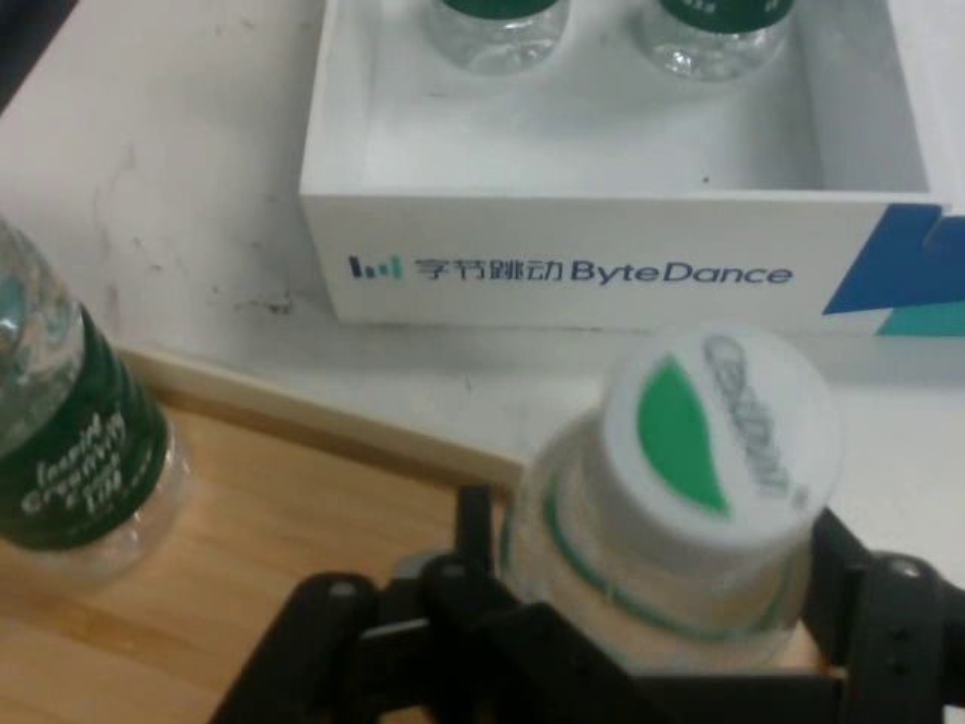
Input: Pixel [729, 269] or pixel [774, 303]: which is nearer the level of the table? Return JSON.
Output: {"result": "pixel [774, 303]"}
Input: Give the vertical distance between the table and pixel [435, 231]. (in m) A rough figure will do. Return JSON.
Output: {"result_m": 0.06}
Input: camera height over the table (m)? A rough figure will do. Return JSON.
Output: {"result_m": 0.30}
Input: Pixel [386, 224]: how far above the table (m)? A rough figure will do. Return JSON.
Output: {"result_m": 0.06}
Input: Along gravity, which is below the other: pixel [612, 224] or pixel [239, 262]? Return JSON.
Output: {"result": "pixel [239, 262]"}
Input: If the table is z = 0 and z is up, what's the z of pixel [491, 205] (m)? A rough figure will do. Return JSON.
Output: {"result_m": 0.07}
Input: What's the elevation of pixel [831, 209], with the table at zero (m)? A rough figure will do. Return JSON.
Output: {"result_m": 0.07}
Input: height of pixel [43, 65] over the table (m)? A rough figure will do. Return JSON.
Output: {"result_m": 0.00}
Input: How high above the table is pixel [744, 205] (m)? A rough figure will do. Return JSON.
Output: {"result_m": 0.07}
